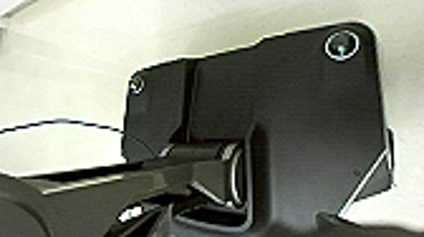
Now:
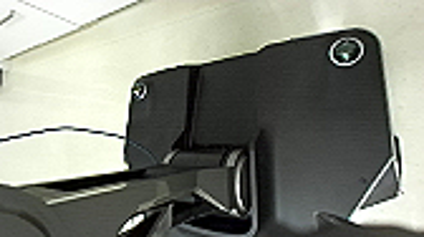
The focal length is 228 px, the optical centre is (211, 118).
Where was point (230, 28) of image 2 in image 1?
[228, 22]
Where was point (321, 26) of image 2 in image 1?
[318, 19]
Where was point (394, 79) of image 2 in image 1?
[390, 72]
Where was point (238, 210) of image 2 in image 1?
[233, 202]
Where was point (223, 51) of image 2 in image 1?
[220, 45]
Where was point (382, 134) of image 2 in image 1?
[376, 127]
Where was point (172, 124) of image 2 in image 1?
[170, 119]
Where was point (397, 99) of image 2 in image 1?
[393, 92]
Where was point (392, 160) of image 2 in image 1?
[384, 153]
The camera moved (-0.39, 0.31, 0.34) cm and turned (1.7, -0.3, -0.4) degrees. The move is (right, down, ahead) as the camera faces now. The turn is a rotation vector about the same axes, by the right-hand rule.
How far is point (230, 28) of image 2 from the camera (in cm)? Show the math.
In image 1: (228, 22)
Lens distortion: small
Corrected for the turn = (228, 22) rotated by (-1.7, 0.3, 0.4) degrees = (230, 30)
Shift in y = 30 - 28 = 2 px, too small to triangulate
Depth: about 86.6 cm
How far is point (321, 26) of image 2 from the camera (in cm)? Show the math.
In image 1: (318, 19)
Lens distortion: small
Corrected for the turn = (318, 19) rotated by (-1.7, 0.3, 0.4) degrees = (319, 27)
Shift in x = 319 - 321 = -2 px, too small to triangulate
Depth: about 71.2 cm
